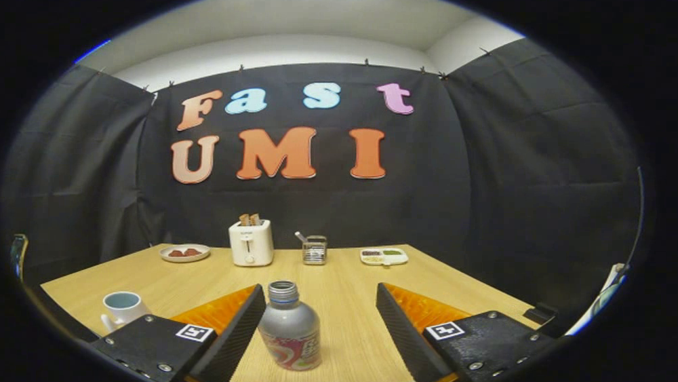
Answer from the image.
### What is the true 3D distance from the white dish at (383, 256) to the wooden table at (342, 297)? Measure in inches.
12.8 in.

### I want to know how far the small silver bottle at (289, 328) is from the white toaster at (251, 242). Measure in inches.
20.6 in.

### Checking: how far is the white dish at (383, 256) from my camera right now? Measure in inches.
29.7 in.

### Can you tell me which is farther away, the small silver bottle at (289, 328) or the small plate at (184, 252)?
The small plate.

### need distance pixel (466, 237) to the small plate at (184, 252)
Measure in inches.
53.8 in.

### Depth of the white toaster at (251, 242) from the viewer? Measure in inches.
25.7 in.

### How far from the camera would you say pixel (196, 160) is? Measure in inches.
37.8 in.

